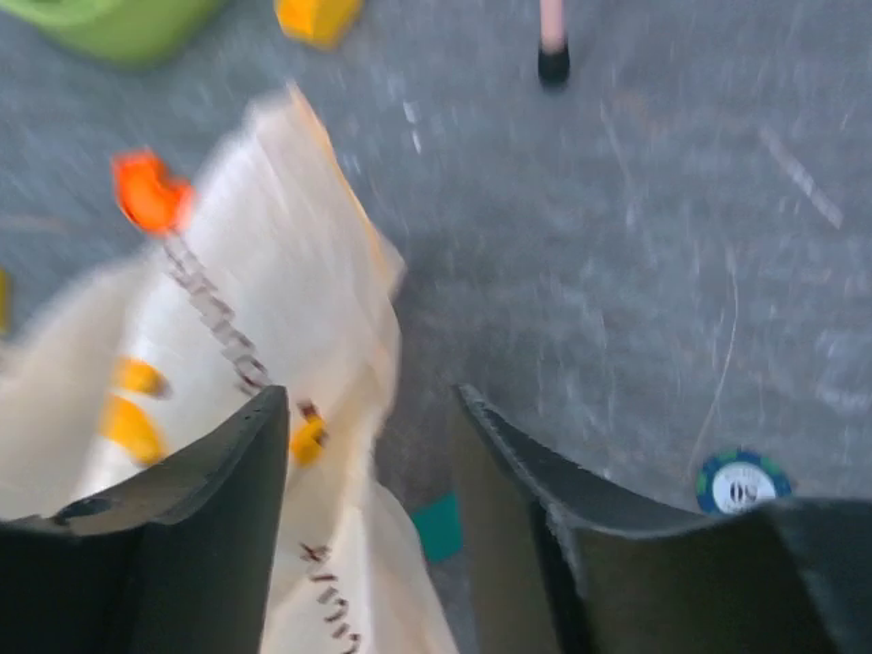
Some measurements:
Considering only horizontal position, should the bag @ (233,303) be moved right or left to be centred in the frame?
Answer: right
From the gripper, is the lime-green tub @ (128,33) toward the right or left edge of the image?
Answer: left
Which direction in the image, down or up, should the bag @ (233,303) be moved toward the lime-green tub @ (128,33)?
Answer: up
